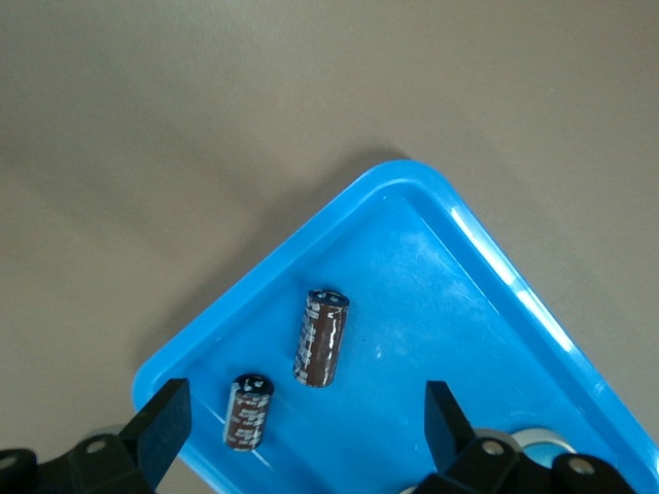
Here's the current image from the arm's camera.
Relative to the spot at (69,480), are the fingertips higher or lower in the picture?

higher

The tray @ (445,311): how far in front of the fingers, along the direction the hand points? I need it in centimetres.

~12.4 cm

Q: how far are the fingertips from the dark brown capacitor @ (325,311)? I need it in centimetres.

~9.6 cm

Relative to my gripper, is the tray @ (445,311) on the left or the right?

right

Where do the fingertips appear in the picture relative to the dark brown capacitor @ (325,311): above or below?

below

